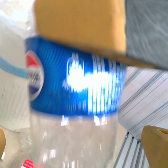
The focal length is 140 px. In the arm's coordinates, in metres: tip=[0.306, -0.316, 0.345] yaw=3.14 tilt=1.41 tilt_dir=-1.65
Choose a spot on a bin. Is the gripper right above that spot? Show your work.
Bin: pixel (6, 88)
Where the gripper would land: (71, 132)
Gap right in the image ≈ -0.082 m
Gap up in the image ≈ 0.174 m
Image right, in the arm's axes = (cos(yaw), sin(yaw)) = (cos(3.14), sin(3.14)) = (-1.000, 0.002)
Image up, in the arm's axes = (-sin(yaw), cos(yaw)) = (-0.002, -1.000)
Move = gap right × image right + gap up × image up = -0.082 × (-1.000, 0.002) + 0.174 × (-0.002, -1.000) = (0.082, -0.174) m
New position = tip + move = (0.306, -0.316) + (0.082, -0.174) = (0.388, -0.490) m
Distance to move = √(0.082² + (-0.174)²) = 0.192 m
Lined up (within 0.02 m)? 0.192 ≥ 0.02, so no
